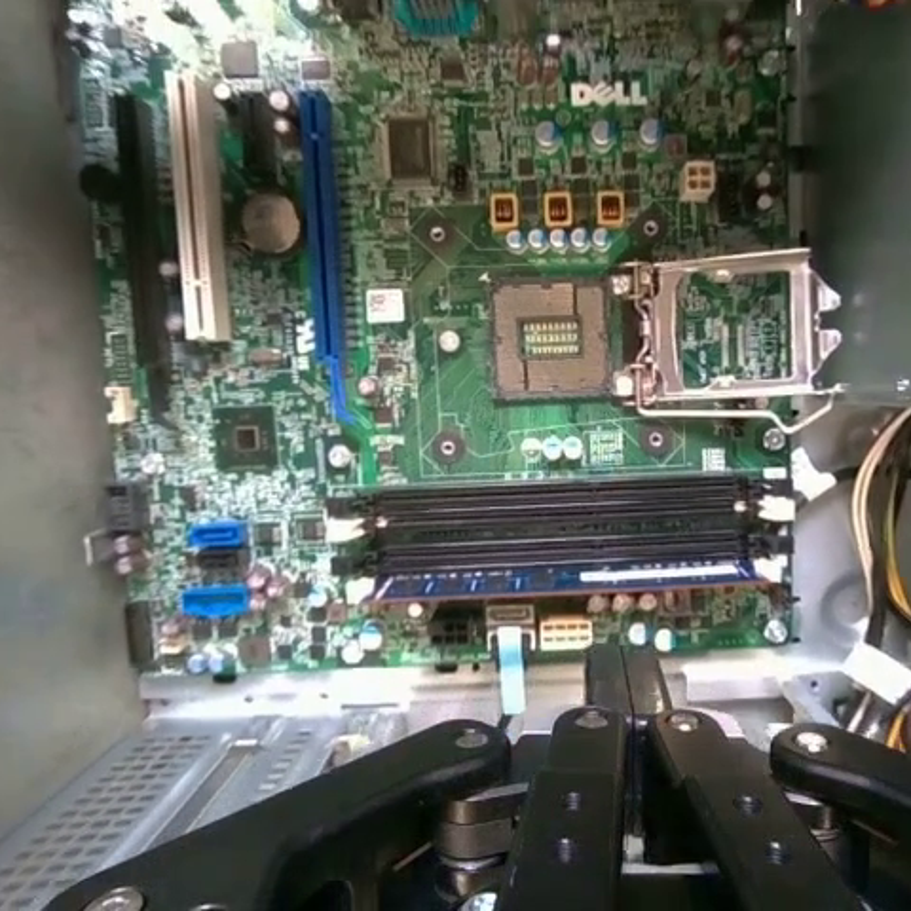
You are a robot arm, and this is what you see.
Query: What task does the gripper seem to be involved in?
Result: It seems to be working on the inside of a desktop computer, perhaps assembling or taking apart its components.
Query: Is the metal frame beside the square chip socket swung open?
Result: Yes, the metal frame is swung open to the right of the socket.
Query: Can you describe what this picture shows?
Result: A black two-fingered gripper reaches into an open metal computer case holding a green Dell circuit board with expansion slots, memory slots, blue connectors and an exposed chip socket, with loose cables at the right.
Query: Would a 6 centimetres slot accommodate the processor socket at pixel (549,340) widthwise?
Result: Yes
